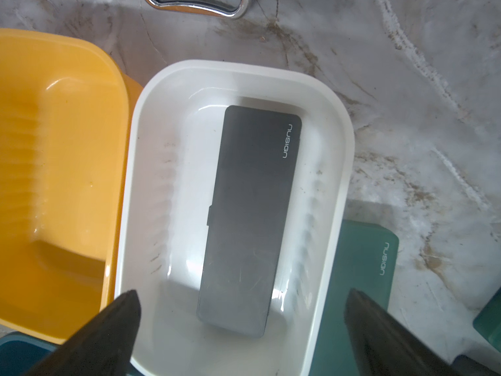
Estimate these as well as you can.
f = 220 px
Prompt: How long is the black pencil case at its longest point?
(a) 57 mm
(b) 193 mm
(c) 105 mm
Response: (b)

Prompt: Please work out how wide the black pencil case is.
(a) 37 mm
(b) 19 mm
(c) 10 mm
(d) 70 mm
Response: (d)

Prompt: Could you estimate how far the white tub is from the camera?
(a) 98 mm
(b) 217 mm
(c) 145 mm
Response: (c)

